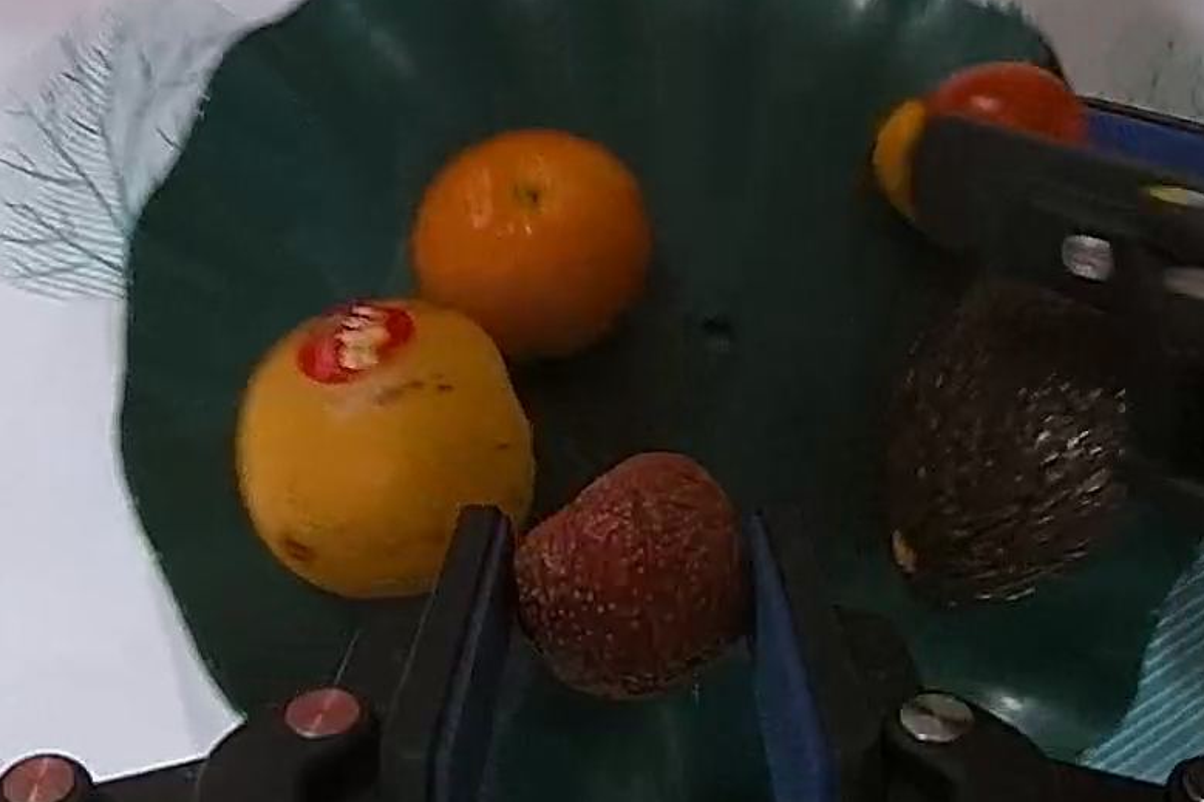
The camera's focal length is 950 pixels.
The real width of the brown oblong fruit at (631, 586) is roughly 0.029 meters.
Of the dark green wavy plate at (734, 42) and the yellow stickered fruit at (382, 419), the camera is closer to the yellow stickered fruit.
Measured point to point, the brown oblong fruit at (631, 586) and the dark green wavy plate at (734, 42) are 0.166 meters apart.
